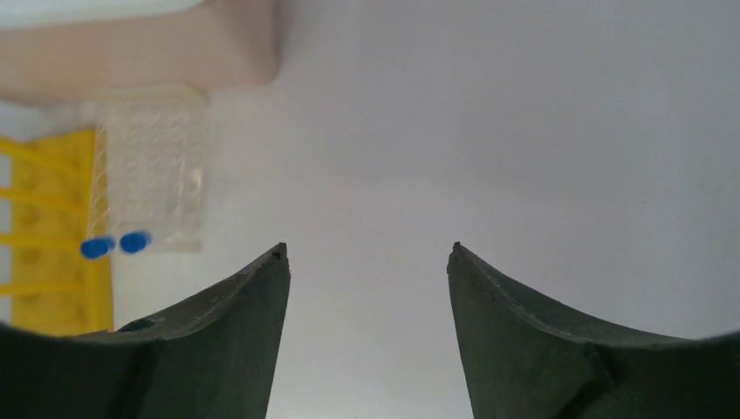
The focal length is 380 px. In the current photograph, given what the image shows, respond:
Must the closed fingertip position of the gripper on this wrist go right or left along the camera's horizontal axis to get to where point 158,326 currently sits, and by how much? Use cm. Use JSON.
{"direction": "left", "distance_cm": 4.0}

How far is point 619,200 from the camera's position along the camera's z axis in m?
0.28

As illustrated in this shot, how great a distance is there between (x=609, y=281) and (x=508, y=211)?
89 mm

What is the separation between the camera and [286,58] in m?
0.33

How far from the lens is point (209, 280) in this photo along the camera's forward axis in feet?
0.99

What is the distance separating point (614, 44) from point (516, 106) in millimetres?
96

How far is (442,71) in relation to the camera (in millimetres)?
312

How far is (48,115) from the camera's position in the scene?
0.33m

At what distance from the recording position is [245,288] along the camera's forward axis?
9.7 centimetres

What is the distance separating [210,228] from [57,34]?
15.7 centimetres

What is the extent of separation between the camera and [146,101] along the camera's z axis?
32.7 cm

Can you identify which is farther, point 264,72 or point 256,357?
point 264,72

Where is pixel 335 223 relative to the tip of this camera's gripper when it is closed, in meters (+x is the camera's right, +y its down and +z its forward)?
(-0.029, -0.006, 0.152)

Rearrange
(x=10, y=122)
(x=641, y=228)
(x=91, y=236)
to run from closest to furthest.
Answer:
(x=641, y=228) < (x=91, y=236) < (x=10, y=122)

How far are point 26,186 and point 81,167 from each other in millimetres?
47

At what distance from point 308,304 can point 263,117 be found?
0.16 metres

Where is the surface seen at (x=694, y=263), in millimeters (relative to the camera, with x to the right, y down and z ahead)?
(236, 39, 274)

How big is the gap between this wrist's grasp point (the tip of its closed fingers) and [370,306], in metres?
0.15

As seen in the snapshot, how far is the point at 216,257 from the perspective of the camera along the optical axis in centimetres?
30.5

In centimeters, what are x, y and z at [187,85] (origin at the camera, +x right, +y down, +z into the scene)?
(-15.1, -10.1, 30.3)

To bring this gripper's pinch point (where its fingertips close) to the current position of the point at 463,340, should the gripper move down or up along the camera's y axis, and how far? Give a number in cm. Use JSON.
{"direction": "down", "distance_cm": 2.6}

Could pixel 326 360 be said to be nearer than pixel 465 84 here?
Yes

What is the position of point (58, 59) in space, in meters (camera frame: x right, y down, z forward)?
(-0.208, -0.099, 0.246)

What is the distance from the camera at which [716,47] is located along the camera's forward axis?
29.5 centimetres

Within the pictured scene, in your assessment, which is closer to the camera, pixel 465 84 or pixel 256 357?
pixel 256 357

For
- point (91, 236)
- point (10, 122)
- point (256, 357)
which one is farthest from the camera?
point (10, 122)

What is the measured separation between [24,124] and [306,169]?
0.868 feet
